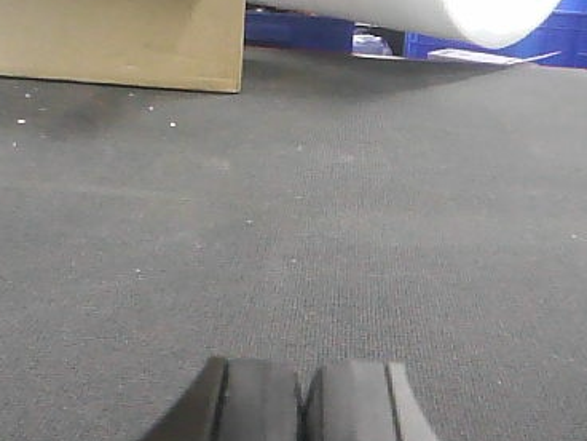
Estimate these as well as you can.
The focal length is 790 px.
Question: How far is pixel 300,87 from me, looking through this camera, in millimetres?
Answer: I'd estimate 1009 millimetres.

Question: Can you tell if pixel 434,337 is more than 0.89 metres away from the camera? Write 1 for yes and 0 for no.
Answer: 0

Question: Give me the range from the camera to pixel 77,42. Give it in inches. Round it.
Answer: Roughly 37 inches.

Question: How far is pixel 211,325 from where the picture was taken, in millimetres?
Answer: Maybe 427 millimetres.

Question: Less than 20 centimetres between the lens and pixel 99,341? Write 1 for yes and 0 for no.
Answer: 0

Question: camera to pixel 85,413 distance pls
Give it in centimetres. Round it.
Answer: Maybe 35 centimetres.

